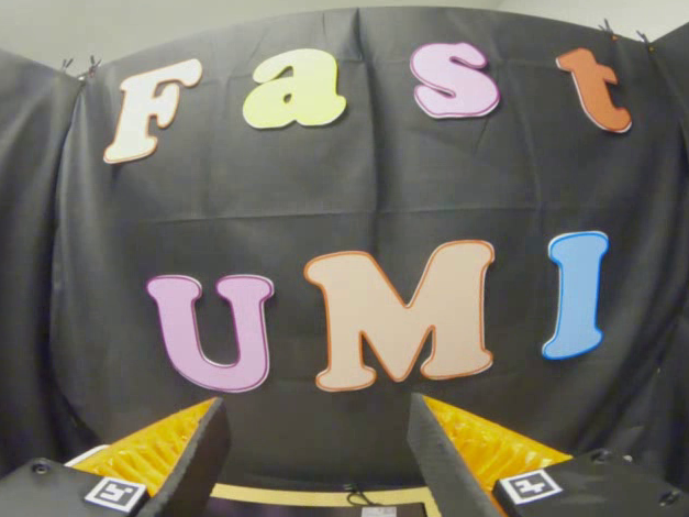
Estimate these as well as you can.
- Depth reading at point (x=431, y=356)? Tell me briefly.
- The distance between the lens and point (x=431, y=356) is 649 millimeters.
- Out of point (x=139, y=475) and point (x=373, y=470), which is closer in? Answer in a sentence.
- Of point (x=139, y=475) and point (x=373, y=470), nearest the camera position is point (x=139, y=475).
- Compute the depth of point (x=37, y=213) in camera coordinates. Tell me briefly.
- Along the camera's viewing axis, point (x=37, y=213) is 725 millimeters out.
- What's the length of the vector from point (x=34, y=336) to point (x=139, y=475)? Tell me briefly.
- Straight-line distance, point (x=34, y=336) to point (x=139, y=475): 986 millimeters.
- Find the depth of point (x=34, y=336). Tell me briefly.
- The scene depth at point (x=34, y=336) is 673 millimeters.
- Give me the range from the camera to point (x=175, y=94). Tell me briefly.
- The distance from the camera to point (x=175, y=94) is 774 millimeters.
